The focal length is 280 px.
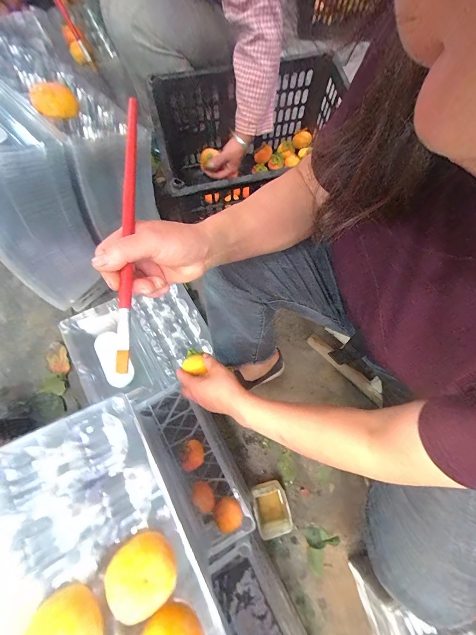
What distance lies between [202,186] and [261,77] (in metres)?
0.326

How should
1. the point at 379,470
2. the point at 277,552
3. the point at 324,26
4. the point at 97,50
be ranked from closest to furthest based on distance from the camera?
1. the point at 379,470
2. the point at 277,552
3. the point at 97,50
4. the point at 324,26

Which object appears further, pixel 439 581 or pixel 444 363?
pixel 439 581

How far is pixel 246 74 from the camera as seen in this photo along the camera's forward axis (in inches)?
26.36

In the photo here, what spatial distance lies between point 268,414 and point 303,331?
460mm

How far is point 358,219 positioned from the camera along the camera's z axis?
233mm

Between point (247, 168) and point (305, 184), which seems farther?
point (247, 168)

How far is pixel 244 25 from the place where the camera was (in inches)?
24.06

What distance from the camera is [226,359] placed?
0.621 meters

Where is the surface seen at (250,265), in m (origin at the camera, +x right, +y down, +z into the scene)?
(0.019, -0.075, 0.407)

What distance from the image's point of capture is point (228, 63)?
2.571 feet

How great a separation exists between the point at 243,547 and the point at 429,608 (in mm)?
299

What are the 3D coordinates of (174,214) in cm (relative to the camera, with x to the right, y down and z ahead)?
(-14.6, -23.6, 65.0)

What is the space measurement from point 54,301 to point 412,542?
0.718m

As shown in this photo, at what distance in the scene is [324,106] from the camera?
0.826 m

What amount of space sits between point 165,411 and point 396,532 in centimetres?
44.3

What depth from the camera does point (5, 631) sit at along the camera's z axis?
9.60 inches

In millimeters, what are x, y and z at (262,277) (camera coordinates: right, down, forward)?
(39, -61, 427)

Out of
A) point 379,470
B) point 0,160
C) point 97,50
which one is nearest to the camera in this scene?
point 379,470

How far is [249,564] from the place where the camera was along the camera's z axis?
1.655 ft

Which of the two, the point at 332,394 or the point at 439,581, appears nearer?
the point at 439,581

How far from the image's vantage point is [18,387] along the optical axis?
74.4 centimetres

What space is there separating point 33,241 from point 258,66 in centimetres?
62.5
